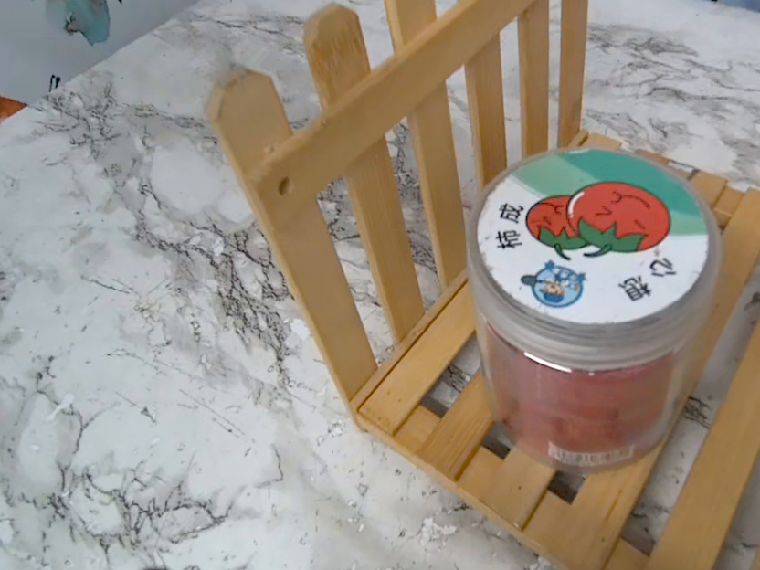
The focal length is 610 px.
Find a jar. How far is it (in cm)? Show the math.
Location: (594, 235)
Edges: (549, 464), (614, 151)
Span in pixels = √((614 − 549)² + (464 − 151)²) = 320 px
Actual span ≈ 11.5 cm
Depth = focal length × actual span / span in pixels = 610 × 11.5 / 320 = 21.9 cm
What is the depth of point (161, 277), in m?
0.360
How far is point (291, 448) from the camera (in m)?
0.284
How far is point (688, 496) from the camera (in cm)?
23.4
